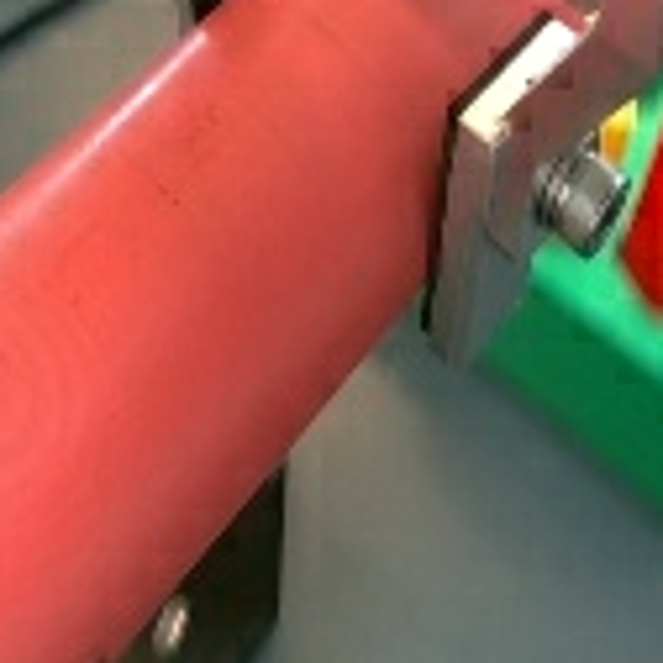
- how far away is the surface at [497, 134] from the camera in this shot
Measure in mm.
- 112mm.
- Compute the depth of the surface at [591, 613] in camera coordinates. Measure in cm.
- Somewhere near 30.7cm.
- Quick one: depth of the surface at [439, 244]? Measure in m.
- Somewhere near 0.137m.
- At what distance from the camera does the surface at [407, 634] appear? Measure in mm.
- 297mm, roughly.
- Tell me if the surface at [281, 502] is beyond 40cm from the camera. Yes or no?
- no
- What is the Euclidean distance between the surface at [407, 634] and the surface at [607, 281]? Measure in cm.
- roughly 12.8cm
